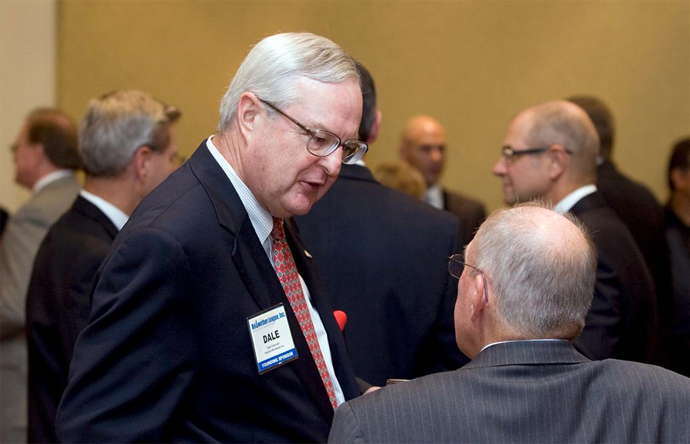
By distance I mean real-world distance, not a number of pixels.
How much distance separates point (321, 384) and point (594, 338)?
1.33 meters

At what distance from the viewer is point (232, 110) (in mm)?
1693

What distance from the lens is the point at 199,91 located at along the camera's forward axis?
5.75 m

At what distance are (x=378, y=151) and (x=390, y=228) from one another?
3.65 m

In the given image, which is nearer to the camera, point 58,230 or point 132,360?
point 132,360

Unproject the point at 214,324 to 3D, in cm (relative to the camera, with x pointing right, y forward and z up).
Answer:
(-25, 152, -20)

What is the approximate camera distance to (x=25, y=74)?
17.9 ft

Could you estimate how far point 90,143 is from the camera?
9.51ft

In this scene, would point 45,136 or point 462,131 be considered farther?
point 462,131

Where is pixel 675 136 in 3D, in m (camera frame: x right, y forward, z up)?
(2.48, 5.91, 0.64)

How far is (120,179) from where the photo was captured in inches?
114

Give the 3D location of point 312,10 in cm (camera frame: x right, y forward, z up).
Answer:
(-24, 589, 158)

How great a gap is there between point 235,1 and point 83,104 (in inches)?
52.7

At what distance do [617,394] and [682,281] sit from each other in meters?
2.27

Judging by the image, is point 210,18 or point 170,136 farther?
point 210,18

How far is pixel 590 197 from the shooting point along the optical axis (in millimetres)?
3084

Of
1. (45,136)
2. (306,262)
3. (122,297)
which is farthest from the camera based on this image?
(45,136)

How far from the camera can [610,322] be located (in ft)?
8.88

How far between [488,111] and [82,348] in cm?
494

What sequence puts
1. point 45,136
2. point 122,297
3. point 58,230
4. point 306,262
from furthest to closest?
point 45,136
point 58,230
point 306,262
point 122,297

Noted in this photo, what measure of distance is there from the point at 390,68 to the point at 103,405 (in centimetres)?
490

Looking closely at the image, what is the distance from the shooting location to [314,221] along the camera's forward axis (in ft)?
8.29

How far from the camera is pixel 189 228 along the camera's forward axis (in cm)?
151
